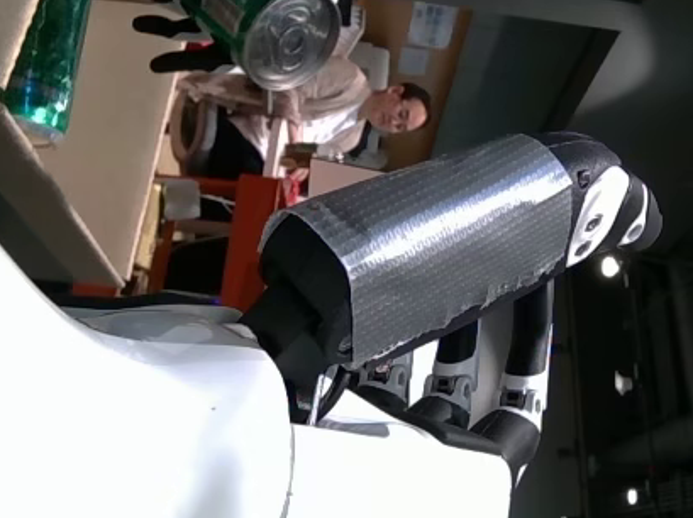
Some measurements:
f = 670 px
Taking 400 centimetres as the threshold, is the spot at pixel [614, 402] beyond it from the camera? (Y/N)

Y.

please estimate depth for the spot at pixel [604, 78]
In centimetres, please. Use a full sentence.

The distance between the lens and the spot at pixel [604, 78] is 391.5 centimetres.

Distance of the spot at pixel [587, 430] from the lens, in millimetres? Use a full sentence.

Seen from the camera, the spot at pixel [587, 430] lies at a depth of 5299 millimetres.

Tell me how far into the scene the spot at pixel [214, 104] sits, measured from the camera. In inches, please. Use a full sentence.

The distance from the camera to the spot at pixel [214, 104] is 92.2 inches.

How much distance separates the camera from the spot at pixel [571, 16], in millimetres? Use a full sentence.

Along the camera's viewing axis, the spot at pixel [571, 16] is 3517 millimetres out.

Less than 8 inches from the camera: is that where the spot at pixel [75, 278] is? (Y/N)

N.

